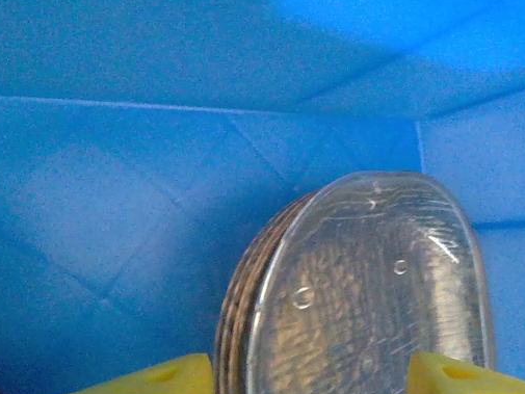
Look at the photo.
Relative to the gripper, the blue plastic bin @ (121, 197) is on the left.
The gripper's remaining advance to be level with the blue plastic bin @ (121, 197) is 0.040 meters.
